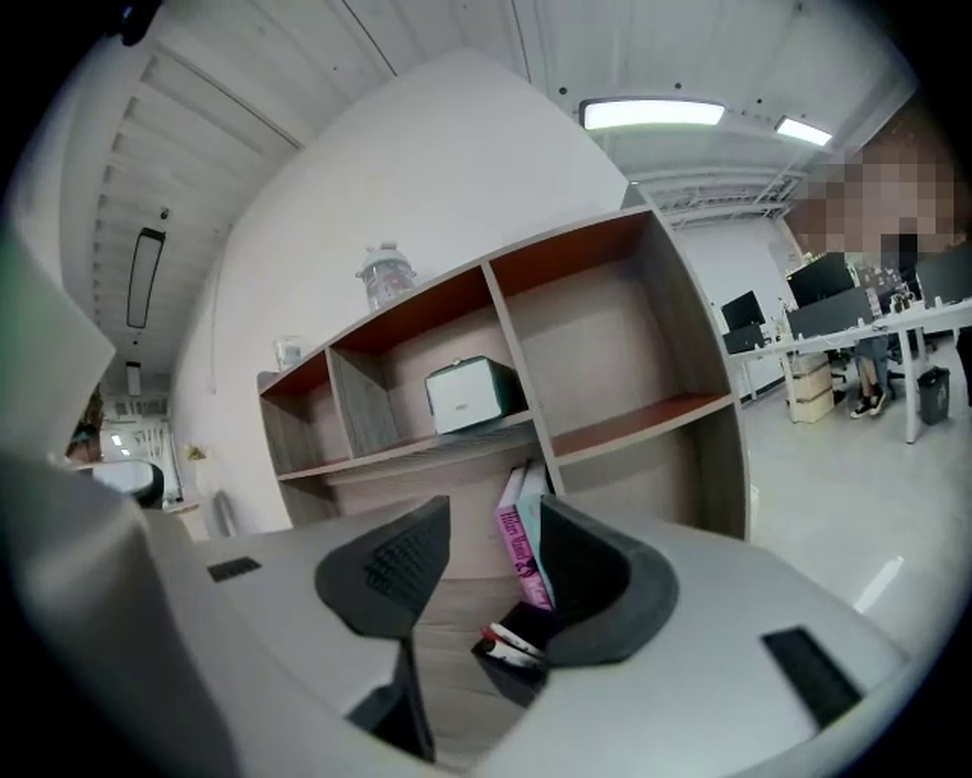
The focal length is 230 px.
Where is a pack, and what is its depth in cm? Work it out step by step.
Pixel: (474, 394)
Opposite edges: (461, 360), (484, 424)
Size in the image = √((484 - 461)² + (424 - 360)²) = 68 px
Real size ≈ 7.8 cm
Depth = focal length · real size / size in the image = 230 · 7.8 / 68 = 26.4 cm
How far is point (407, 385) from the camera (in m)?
0.463
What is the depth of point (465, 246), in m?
0.434
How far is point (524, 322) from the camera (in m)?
0.400
